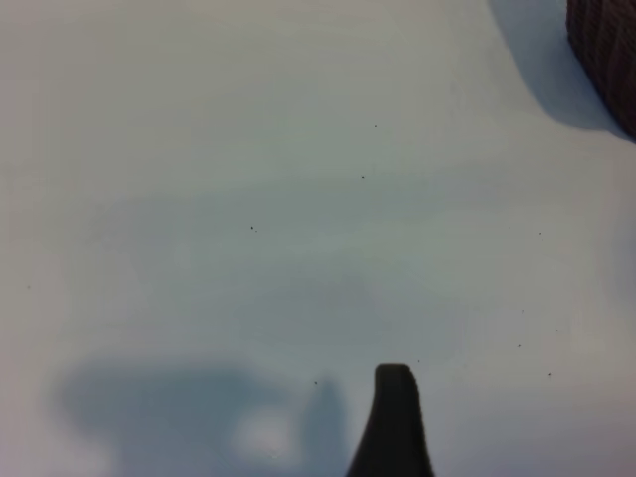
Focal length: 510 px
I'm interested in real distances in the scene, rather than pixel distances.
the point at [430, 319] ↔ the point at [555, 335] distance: 7 centimetres
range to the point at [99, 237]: 35 centimetres
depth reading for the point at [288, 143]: 40 centimetres
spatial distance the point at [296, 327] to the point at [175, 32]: 32 centimetres
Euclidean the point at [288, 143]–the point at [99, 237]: 15 centimetres
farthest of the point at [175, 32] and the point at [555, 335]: The point at [175, 32]
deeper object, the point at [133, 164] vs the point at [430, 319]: The point at [133, 164]
